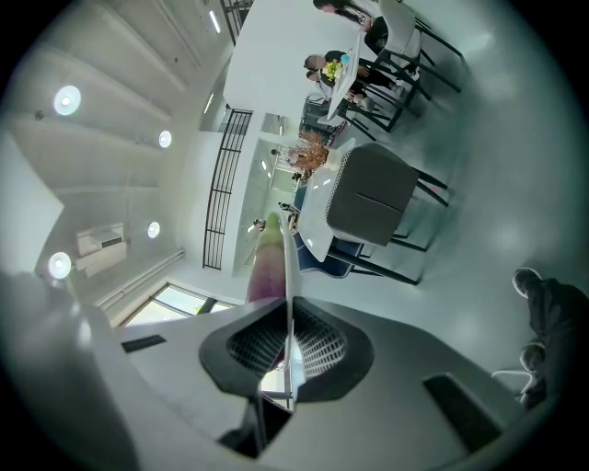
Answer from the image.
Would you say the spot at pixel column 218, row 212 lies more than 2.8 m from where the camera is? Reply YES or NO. YES
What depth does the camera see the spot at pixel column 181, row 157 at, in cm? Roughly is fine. 370
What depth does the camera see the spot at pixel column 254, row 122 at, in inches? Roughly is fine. 141
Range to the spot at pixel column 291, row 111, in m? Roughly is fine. 2.84
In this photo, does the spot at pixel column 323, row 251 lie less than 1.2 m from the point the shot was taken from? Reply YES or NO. YES
